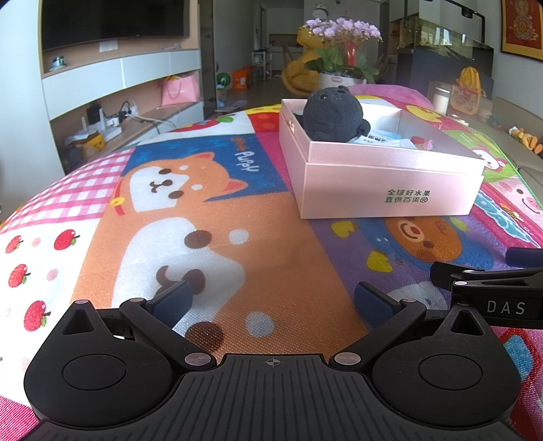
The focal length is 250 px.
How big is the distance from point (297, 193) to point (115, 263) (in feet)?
0.552

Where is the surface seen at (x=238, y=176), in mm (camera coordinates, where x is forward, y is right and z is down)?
(285, -39, -55)

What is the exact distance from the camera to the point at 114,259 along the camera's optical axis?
17.7 centimetres

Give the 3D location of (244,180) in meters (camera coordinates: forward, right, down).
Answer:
(0.277, -0.031, -0.048)

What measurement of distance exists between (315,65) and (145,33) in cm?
124.1

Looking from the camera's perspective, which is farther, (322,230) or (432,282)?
(322,230)

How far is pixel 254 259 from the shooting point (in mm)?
183

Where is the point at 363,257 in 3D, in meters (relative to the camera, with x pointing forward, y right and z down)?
(0.183, 0.069, 0.025)

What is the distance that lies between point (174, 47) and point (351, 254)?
232.9cm

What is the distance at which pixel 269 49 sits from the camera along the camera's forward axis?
479.3 centimetres

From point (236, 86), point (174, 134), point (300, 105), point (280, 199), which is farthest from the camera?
point (236, 86)

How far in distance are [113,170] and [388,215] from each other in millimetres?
342

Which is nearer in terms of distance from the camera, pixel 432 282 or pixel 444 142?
pixel 432 282

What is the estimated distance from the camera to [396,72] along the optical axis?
209.5 centimetres

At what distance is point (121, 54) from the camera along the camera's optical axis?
1.169 meters

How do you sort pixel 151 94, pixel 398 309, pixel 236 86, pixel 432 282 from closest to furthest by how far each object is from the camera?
pixel 398 309
pixel 432 282
pixel 151 94
pixel 236 86

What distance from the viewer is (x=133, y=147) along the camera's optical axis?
362 mm

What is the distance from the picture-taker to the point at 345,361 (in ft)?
0.200

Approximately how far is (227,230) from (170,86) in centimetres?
220.2

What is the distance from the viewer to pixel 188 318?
14.2cm

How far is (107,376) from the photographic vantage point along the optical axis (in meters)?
0.046

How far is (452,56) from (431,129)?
2.472 metres

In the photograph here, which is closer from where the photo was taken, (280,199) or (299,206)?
(299,206)
